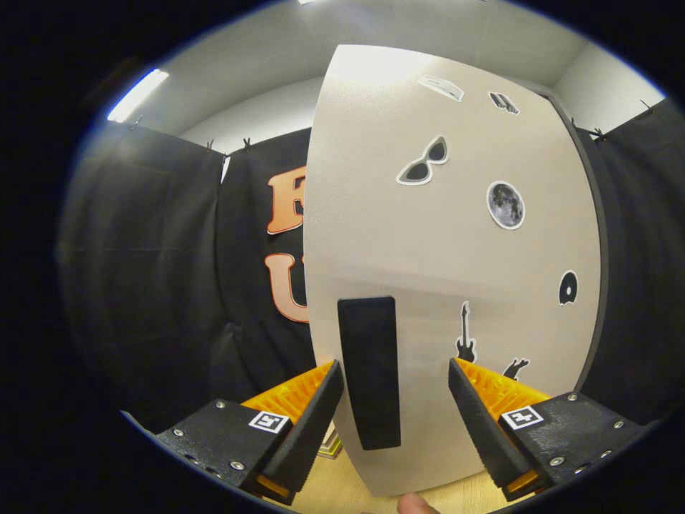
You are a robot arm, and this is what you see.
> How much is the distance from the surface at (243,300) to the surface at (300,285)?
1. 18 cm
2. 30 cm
2. 30 cm
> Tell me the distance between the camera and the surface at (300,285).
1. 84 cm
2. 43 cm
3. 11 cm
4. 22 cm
1. 84 cm
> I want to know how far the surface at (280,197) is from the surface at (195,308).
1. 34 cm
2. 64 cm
2. 64 cm
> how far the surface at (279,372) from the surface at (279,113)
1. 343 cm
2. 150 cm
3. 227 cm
2. 150 cm
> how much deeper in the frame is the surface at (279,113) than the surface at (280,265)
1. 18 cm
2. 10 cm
1. 18 cm
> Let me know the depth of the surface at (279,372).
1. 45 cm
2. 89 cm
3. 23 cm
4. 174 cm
2. 89 cm
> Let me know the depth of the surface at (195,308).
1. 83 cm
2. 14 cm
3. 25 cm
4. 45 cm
1. 83 cm
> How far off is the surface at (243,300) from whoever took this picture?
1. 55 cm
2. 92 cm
2. 92 cm
